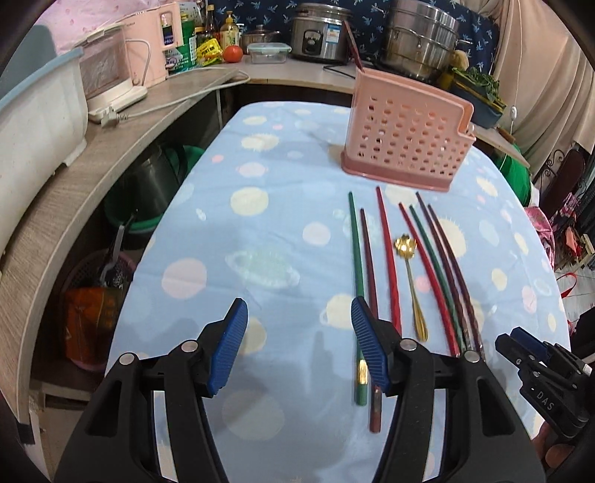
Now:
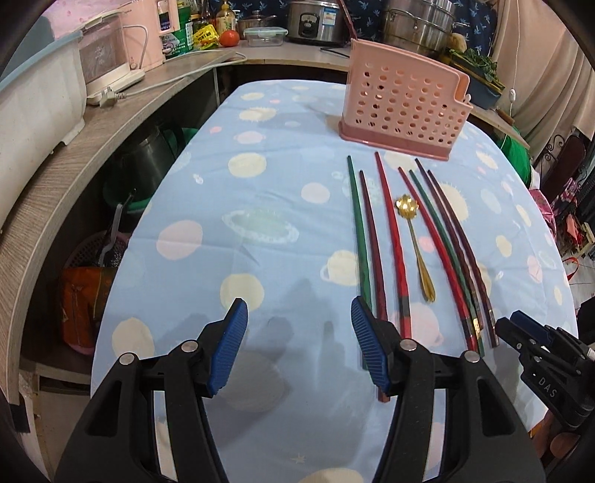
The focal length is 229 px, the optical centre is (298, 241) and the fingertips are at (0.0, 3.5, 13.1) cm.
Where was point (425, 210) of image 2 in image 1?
[423, 248]
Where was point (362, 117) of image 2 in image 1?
[364, 151]
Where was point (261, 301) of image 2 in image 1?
[263, 344]
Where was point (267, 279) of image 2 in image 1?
[269, 323]
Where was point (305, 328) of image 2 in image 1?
[305, 366]
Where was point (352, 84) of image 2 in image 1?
[356, 117]
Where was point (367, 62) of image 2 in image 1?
[372, 95]
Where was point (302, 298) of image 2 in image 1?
[303, 340]
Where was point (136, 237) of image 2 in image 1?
[142, 272]
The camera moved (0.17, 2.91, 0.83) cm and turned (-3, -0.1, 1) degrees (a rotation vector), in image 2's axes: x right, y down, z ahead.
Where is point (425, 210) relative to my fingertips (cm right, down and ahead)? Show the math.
In image 1: (423, 248)
Lens distortion: too large to triangulate
Depth by eye ~ 22.7 cm
Right of the camera ~ 14.3 cm
Down from the camera ~ -3.5 cm
From the fingertips = (right, down, depth) - fingertips = (14.3, -3.5, 22.7) - (0.0, 3.5, 13.1) = (14.3, -7.0, 9.6) cm
Between the fingers? no
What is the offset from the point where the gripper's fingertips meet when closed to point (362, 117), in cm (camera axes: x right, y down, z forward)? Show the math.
In image 1: (364, 151)
Lens distortion: too large to triangulate
Depth by eye ~ 26.4 cm
Right of the camera ~ 8.4 cm
Down from the camera ~ -16.4 cm
From the fingertips = (right, down, depth) - fingertips = (8.4, -16.4, 26.4) - (0.0, 3.5, 13.1) = (8.4, -19.9, 13.3) cm
Between the fingers? no
